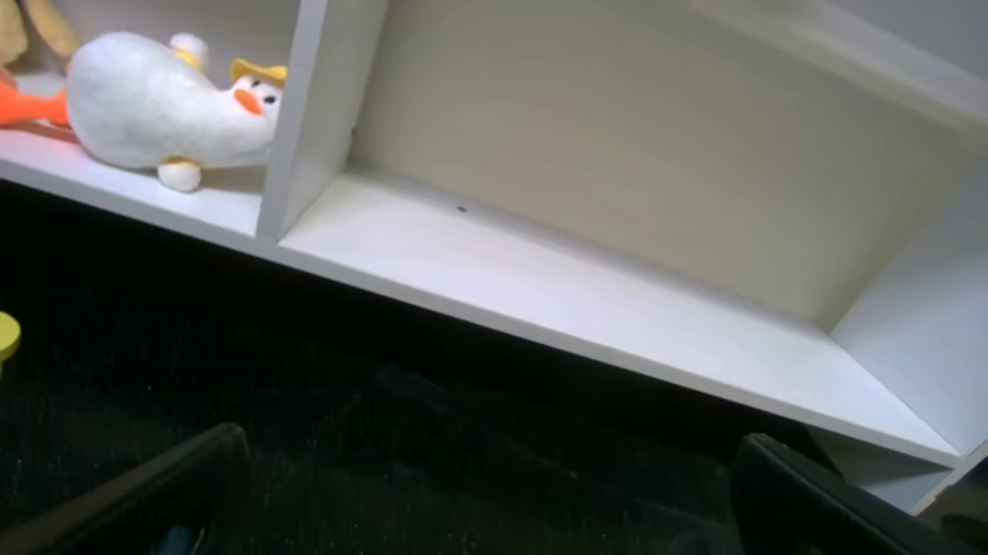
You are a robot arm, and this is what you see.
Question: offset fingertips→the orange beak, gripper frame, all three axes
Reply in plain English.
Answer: 0.152 m left, 0.026 m up and 0.246 m forward from the fingertips.

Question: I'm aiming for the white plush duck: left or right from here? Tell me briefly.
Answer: Easy: left.

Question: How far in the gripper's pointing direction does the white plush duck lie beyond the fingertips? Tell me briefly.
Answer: The white plush duck: 0.226 m.

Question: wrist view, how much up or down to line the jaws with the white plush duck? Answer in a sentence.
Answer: Moving 0.021 m up aligns it.

